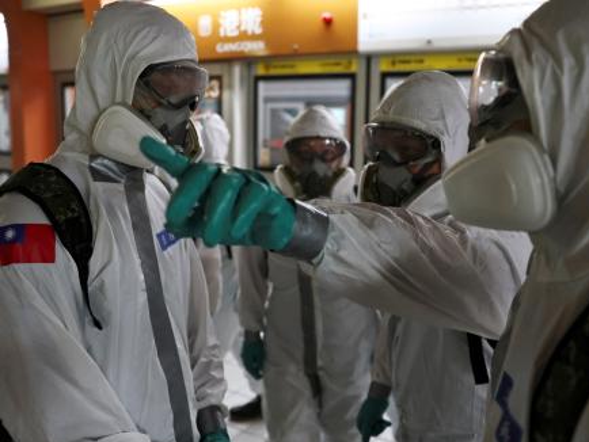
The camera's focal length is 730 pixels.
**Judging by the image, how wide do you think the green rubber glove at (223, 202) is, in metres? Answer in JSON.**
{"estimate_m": 0.110}

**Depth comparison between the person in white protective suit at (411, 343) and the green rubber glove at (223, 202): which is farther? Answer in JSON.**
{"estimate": "person in white protective suit"}

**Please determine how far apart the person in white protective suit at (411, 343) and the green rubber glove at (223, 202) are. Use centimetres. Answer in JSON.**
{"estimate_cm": 76.8}

